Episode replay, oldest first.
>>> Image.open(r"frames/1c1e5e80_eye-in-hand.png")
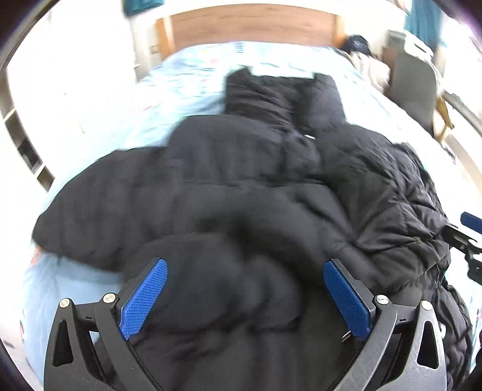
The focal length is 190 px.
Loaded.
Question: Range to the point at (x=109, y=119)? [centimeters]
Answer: 54.1 cm

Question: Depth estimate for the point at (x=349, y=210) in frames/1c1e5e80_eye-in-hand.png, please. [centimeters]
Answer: 17.8 cm

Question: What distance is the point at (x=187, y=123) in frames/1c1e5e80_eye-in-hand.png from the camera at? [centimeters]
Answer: 28.4 cm

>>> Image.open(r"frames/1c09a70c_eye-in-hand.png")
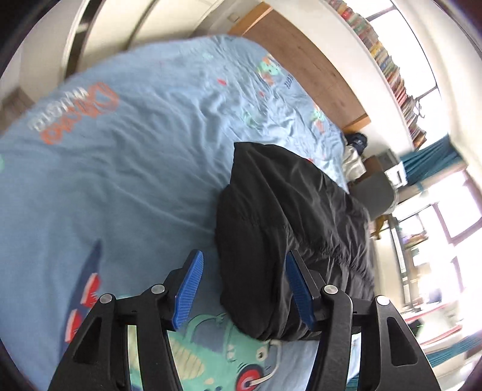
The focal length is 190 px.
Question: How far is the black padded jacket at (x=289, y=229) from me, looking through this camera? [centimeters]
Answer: 24.1 cm

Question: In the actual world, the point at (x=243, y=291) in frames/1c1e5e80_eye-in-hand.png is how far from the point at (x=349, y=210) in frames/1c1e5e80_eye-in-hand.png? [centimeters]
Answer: 13.7 cm

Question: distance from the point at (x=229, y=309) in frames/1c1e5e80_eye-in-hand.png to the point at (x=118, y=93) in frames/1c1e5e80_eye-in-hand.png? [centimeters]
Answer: 153.2 cm

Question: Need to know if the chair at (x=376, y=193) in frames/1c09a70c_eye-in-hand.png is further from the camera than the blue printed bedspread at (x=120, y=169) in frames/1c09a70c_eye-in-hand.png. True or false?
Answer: true

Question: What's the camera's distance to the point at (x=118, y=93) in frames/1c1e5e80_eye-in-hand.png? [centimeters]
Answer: 95.1 cm

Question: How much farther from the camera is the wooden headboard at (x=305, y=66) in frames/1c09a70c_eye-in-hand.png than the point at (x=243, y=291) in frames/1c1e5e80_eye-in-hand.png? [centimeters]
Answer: 109.8 cm

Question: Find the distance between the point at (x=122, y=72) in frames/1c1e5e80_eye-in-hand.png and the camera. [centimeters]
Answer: 92.3 cm

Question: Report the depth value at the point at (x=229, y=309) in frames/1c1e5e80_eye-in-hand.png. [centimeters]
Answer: 13.3 cm

